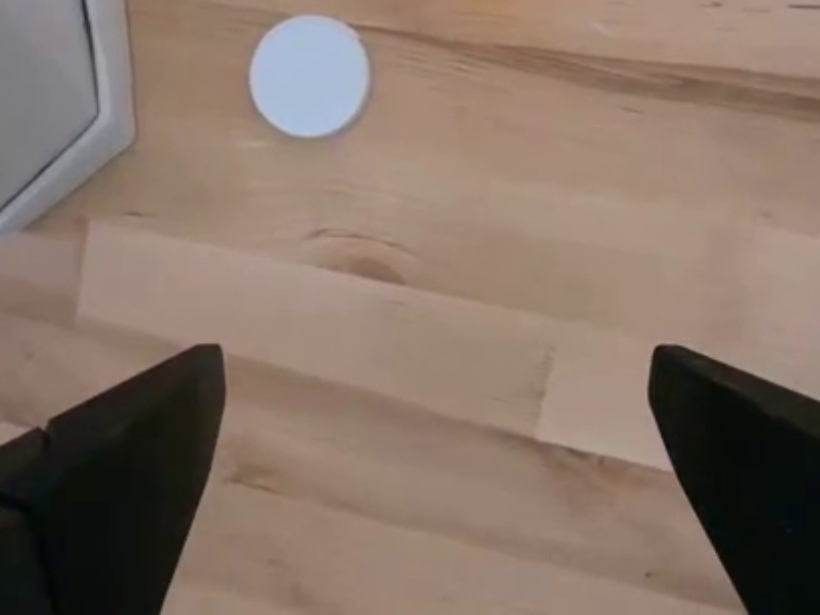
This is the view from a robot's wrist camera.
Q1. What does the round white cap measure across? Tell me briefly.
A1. The width across the round white cap works out to 5 cm.

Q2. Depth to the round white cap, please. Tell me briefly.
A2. Looking through the camera, the round white cap is about 24 cm away.

